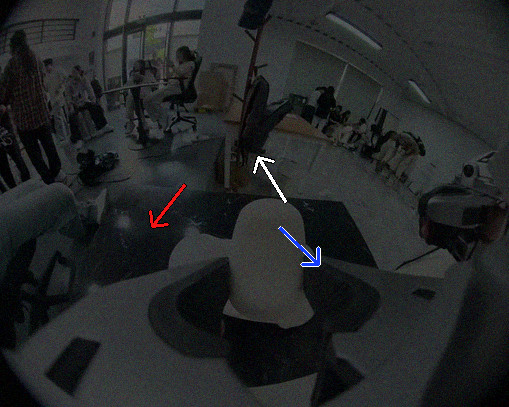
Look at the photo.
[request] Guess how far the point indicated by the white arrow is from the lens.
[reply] Approximately 213.7 cm.
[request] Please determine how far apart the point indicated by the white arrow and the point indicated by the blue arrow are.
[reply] Approximately 220.9 cm.
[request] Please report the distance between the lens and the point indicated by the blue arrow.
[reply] Approximately 7.7 cm.
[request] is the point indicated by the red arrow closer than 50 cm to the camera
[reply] Yes.
